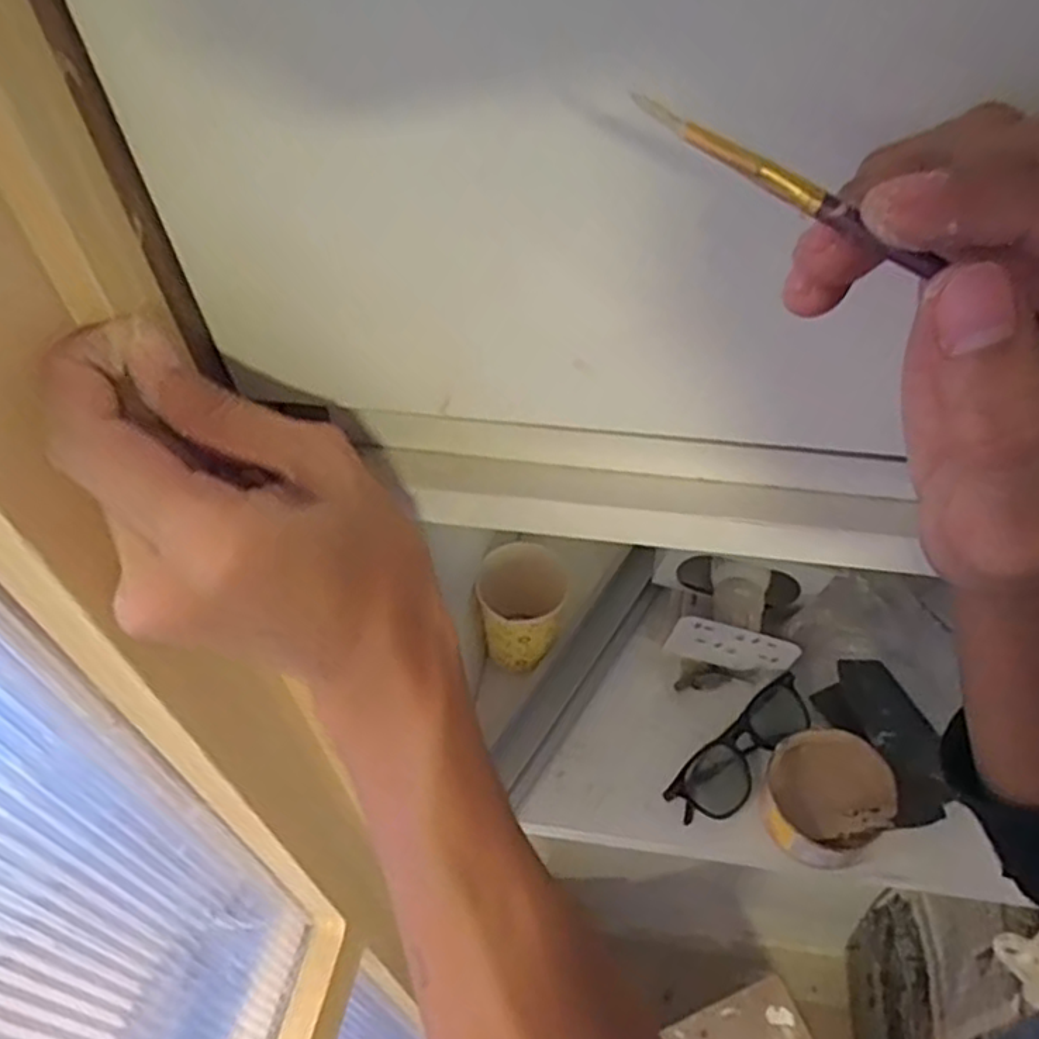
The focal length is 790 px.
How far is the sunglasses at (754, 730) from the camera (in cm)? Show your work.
Edge pixels: (682, 818), (804, 699)
True size: about 12.5 cm
Apparent size = sqrt((804 - 682)^2 + (818 - 699)^2) = 170 px
Depth = focal length * true size / apparent size = 790 * 12.5 / 170 = 58.1 cm
